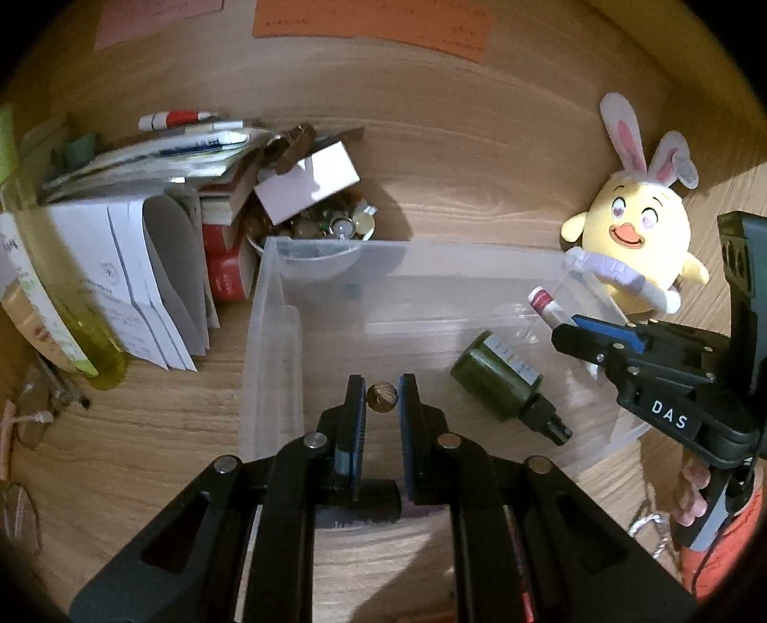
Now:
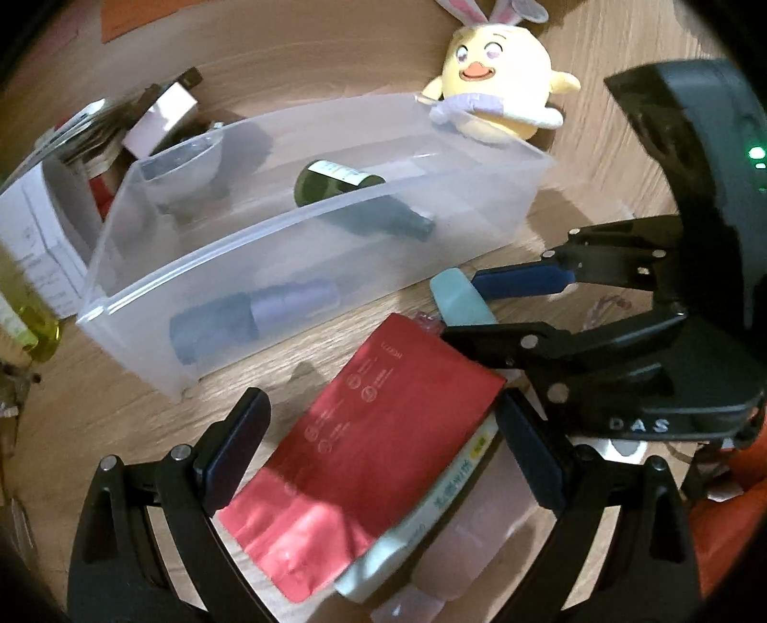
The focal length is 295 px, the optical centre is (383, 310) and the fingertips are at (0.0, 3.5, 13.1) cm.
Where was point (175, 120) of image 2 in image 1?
[328, 192]
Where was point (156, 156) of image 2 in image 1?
[299, 242]
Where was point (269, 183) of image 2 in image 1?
[405, 302]
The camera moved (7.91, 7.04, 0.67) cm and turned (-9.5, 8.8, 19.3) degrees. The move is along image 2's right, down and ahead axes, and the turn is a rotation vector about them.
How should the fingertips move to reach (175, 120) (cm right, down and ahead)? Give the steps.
Match in image 1: (328, 192)
Lens distortion: too large to triangulate
Depth by eye: about 16.5 cm
Right of the camera: about -17.7 cm
Down from the camera: about -16.2 cm
Offset = (right, down, depth) - fingertips = (-17.7, -16.2, 16.5) - (0.0, 3.5, 13.1) = (-17.7, -19.7, 3.4) cm
Would the fingertips close on that exact spot? no
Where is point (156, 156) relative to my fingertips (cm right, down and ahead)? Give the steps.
Match in image 1: (299, 242)
Lens distortion: too large to triangulate
Depth by eye: about 14.7 cm
Right of the camera: about -16.8 cm
Down from the camera: about -11.3 cm
Offset = (right, down, depth) - fingertips = (-16.8, -11.3, 14.7) - (0.0, 3.5, 13.1) = (-16.8, -14.8, 1.6) cm
Would the fingertips close on that exact spot? no
